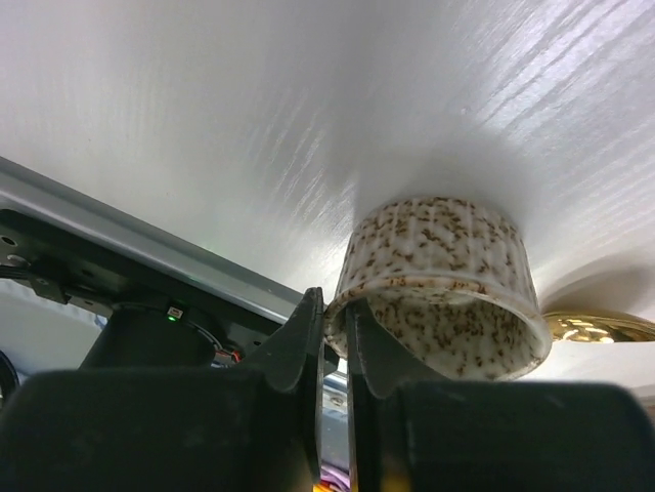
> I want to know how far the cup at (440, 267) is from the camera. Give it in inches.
About 4.3 inches
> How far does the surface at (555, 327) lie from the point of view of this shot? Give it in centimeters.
About 16.5 centimeters
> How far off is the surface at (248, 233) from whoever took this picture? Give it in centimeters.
About 17.4 centimeters
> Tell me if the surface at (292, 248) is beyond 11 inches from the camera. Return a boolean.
False
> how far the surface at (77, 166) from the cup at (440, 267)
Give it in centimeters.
About 15.1 centimeters
